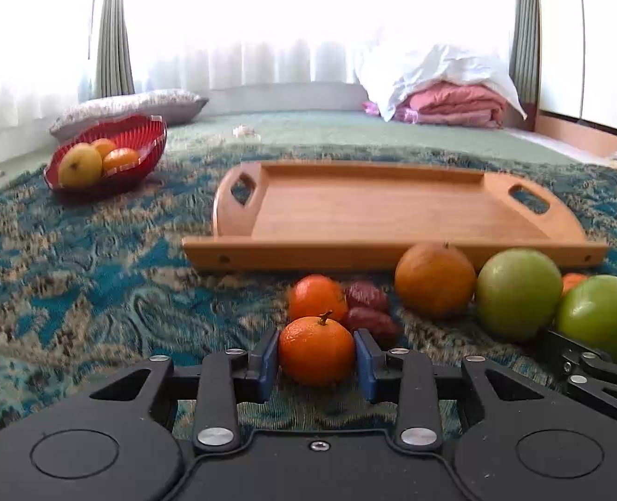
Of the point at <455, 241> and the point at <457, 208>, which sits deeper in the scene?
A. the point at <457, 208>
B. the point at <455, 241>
A
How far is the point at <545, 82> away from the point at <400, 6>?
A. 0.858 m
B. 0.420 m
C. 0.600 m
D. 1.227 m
A
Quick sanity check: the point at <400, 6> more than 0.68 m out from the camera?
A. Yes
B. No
A
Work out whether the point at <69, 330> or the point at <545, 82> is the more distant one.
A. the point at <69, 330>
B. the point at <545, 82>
B
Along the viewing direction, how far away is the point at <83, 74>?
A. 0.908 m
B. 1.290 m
B
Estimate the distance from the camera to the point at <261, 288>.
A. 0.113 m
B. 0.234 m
B
